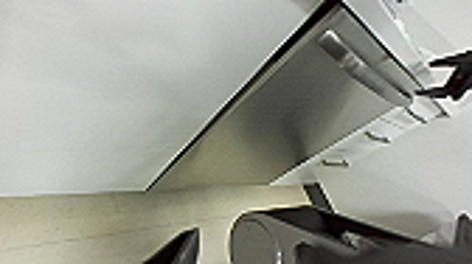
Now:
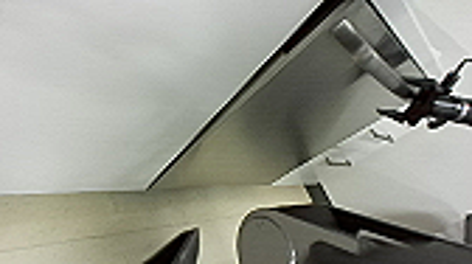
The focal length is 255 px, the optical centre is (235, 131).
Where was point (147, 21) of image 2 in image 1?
[142, 34]
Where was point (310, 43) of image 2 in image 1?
[297, 52]
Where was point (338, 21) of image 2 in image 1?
[322, 32]
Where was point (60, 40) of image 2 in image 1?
[62, 53]
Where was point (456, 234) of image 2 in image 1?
[447, 234]
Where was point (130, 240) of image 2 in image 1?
[131, 239]
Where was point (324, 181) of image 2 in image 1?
[321, 180]
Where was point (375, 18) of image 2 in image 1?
[358, 27]
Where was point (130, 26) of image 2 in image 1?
[126, 40]
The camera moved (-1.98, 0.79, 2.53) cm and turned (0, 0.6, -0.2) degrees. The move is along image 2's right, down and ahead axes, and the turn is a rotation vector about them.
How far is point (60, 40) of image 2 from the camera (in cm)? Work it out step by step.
Same point in image 1: (62, 53)
Lens distortion: small
Without the rotation = (62, 53) rotated by (0, -0.6, 0.2) degrees = (58, 52)
Parallax in y = 52 - 40 = 12 px
Pixels from centre = 52 - 131 = -79 px
Depth = (focal length * move down - pixels from centre * move ahead) / parallax = (255 * 0.79 - (-79) * 2.53) / 12 = (201.45 - (-199.87)) / 12 = 401.32 / 12 = 33.4 cm
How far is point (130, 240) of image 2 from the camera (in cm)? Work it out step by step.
Same point in image 1: (131, 239)
Lens distortion: small
Without the rotation = (131, 239) rotated by (0, -0.6, 0.2) degrees = (127, 239)
Parallax in x = 127 - 130 = -3 px, too small to triangulate
Depth ~ 79.0 cm
